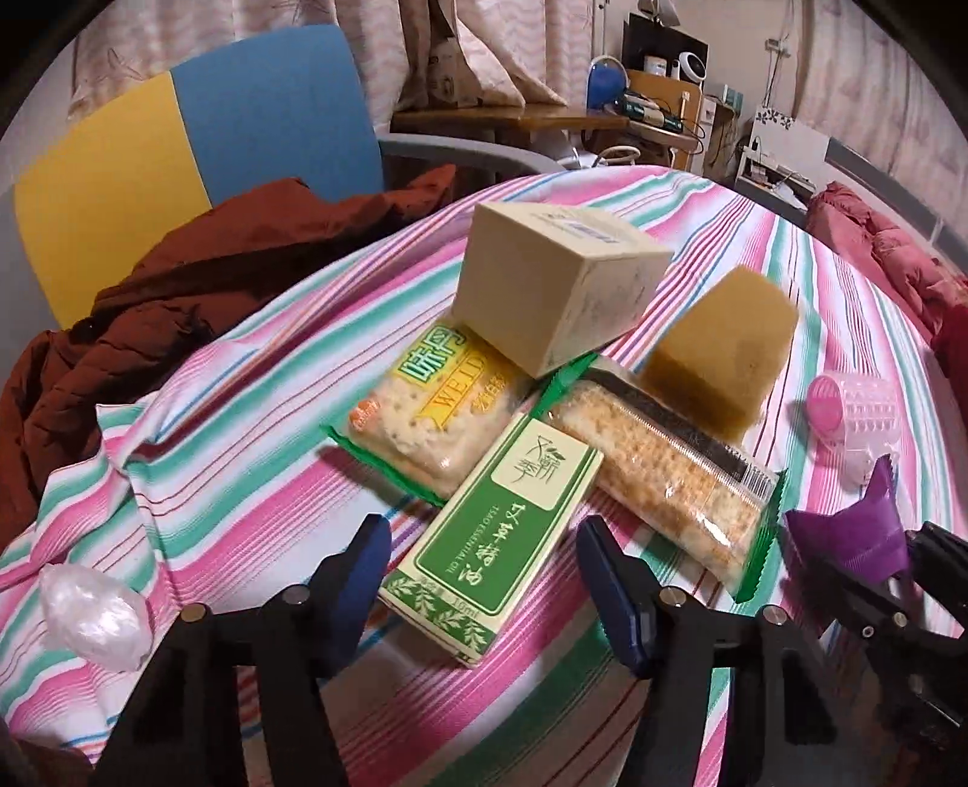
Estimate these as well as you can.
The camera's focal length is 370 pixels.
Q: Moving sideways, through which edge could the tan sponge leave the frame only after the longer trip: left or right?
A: left
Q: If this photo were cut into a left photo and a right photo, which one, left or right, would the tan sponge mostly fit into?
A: right
